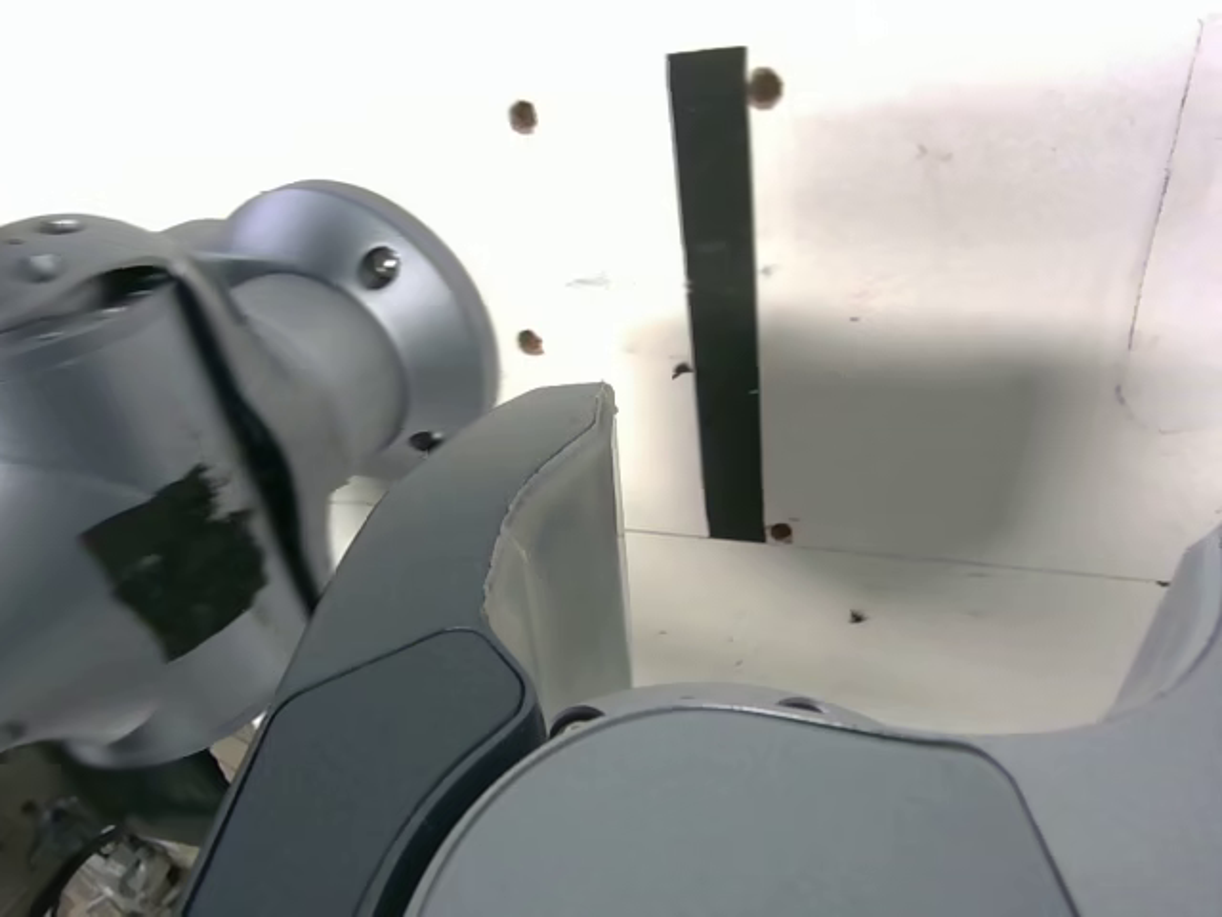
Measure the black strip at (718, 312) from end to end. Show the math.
True size ≈ 14.8 cm
Edges: (706, 53), (729, 540)
Size in pixels = √((729 − 706)² + (540 − 53)²) = 488 px
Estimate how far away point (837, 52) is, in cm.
17.1
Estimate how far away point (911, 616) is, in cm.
25.2
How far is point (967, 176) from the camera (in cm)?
17.7
